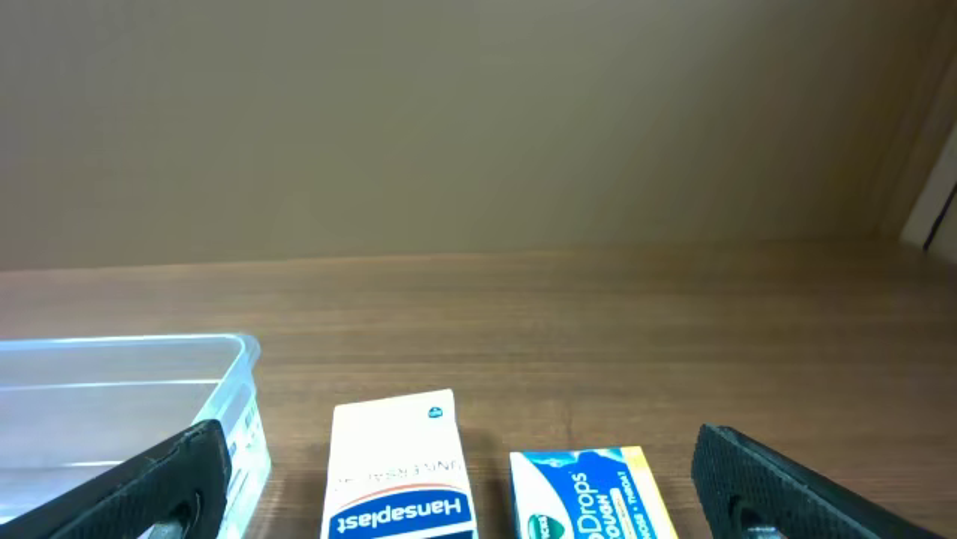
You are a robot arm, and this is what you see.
Advance the TCP 8 centimetres along its approach direction: would it remain short of the container at (100, 396)?
Yes

Which gripper-frame move puts the fingers right at the white box at (397, 487)? Answer in cm.
Left 4.3 centimetres, down 14.8 centimetres, forward 11.9 centimetres

How far apart sideways are the gripper tips and the container at (100, 396), and in what direction? Answer in cm.
Left 24.6 centimetres

